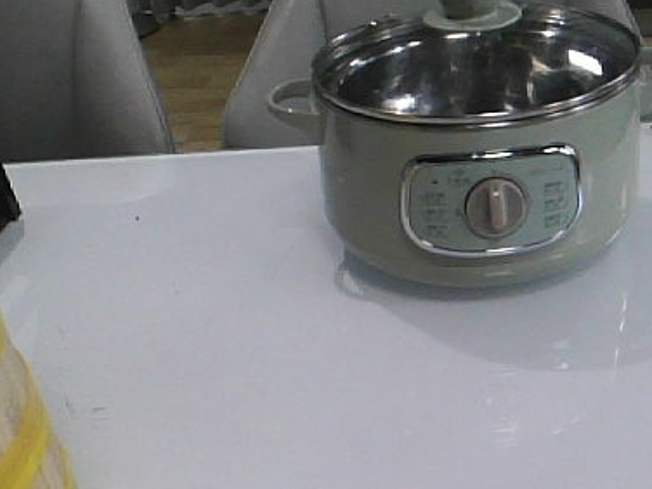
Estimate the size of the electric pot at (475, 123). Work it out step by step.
Actual size ≈ 24.9 cm
Edge pixels: (313, 69), (632, 200)
Size in pixels = √((632 − 313)² + (200 − 69)²) = 345 px
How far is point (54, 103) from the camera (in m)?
0.963
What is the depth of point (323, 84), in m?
0.604
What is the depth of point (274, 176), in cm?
80.6
